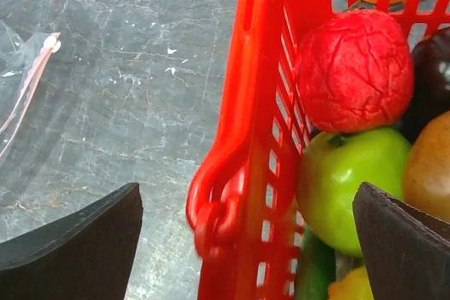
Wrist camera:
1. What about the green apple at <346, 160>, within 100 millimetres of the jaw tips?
Yes.
